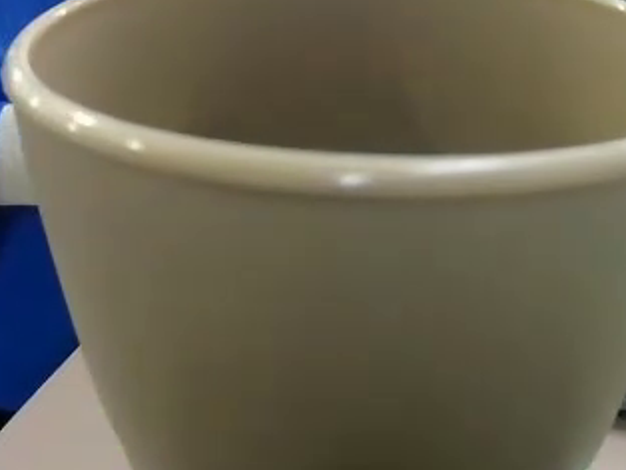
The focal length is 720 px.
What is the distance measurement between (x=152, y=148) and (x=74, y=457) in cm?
36.3

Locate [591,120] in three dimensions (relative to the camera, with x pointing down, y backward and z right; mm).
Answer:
(-16, -92, 38)

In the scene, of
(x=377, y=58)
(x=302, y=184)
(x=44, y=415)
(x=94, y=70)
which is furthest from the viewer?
(x=44, y=415)

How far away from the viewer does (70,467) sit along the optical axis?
14.16 inches

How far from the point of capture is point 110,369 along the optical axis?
0.069 m

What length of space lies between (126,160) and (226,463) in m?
0.032

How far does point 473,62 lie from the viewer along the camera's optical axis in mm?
105

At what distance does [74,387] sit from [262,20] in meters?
0.367

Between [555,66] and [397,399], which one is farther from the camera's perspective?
[555,66]

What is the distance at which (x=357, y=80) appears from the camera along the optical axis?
109 mm

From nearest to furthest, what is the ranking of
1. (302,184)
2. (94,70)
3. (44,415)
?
(302,184), (94,70), (44,415)

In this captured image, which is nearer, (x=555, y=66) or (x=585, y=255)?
(x=585, y=255)

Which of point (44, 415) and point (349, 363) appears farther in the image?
point (44, 415)

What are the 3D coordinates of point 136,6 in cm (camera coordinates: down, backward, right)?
(-2.9, -8.8, -2.3)

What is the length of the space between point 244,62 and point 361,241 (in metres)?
0.061

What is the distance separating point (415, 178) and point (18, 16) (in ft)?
1.775

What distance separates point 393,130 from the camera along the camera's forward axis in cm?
11.2

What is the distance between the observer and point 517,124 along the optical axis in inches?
4.05

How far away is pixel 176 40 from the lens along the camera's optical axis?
0.095m

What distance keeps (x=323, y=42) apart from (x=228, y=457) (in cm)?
6.5

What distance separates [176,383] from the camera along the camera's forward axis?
0.063 meters

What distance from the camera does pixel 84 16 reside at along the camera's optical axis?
80 mm

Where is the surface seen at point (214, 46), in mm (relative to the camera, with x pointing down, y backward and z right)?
(-27, -99, -14)
